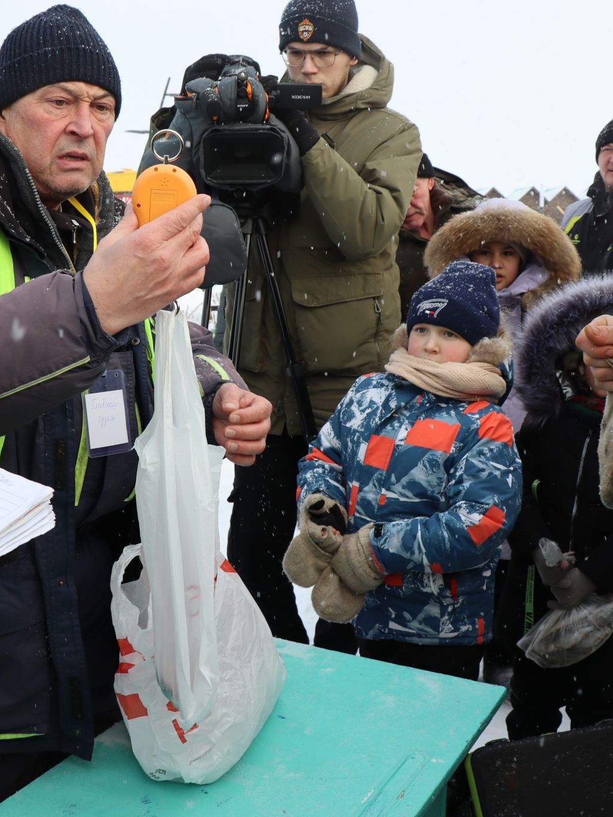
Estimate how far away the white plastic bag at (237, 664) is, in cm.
132.9
